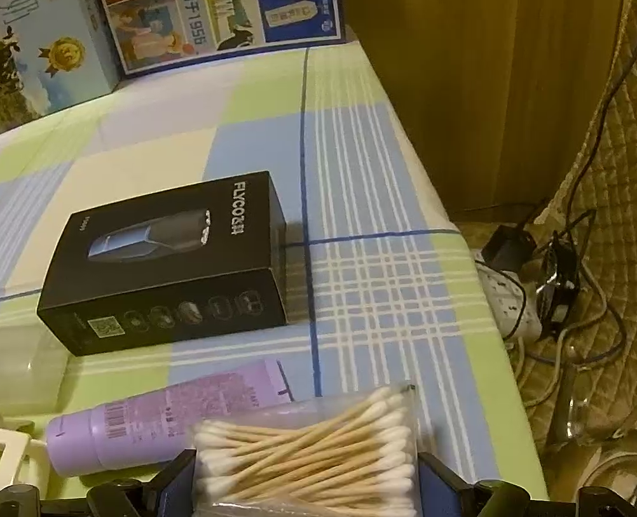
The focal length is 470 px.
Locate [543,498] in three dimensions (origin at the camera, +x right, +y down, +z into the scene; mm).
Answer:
(93, 93, 159)

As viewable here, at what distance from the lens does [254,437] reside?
5.02 inches

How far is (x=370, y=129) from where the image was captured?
37.3 cm

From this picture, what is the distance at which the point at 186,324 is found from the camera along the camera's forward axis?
0.757 feet

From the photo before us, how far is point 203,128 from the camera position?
1.342 ft

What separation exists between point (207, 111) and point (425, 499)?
40.7cm

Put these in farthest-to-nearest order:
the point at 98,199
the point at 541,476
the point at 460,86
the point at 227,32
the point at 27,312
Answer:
the point at 460,86
the point at 227,32
the point at 98,199
the point at 27,312
the point at 541,476

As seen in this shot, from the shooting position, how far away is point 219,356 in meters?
0.23

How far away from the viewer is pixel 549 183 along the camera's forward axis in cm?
83.0

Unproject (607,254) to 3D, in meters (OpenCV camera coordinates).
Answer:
(0.449, -0.025, 0.646)

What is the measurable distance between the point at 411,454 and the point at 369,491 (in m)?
0.02

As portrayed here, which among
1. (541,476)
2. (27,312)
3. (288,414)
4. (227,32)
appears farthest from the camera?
(227,32)

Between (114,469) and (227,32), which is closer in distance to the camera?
(114,469)

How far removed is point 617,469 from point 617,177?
1.558ft

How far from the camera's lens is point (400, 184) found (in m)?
0.32

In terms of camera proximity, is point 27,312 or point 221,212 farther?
point 27,312

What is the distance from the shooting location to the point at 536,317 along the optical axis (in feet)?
1.91

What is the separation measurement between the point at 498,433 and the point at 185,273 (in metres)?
0.16

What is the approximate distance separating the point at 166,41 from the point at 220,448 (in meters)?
0.53

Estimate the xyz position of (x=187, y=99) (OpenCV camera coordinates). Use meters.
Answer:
(-0.133, -0.170, 0.464)

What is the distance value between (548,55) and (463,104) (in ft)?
0.57

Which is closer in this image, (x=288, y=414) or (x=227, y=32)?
(x=288, y=414)

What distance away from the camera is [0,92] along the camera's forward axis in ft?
1.57
